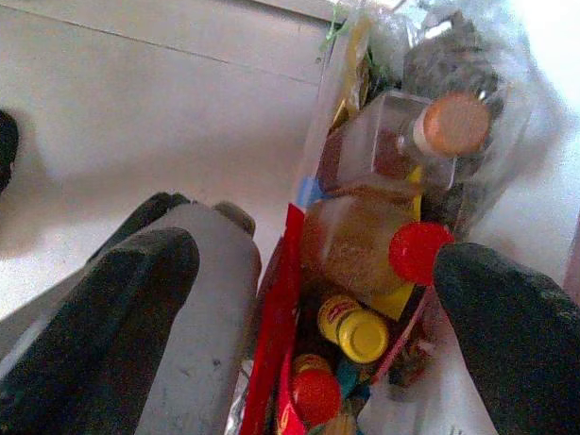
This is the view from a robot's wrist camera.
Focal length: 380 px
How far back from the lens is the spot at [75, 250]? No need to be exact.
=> roughly 0.53 metres
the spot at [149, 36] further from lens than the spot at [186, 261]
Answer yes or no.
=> yes
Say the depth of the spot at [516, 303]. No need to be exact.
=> roughly 0.07 metres
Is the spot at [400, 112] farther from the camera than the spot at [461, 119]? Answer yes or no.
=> yes
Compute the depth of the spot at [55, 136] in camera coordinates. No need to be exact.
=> roughly 0.53 metres
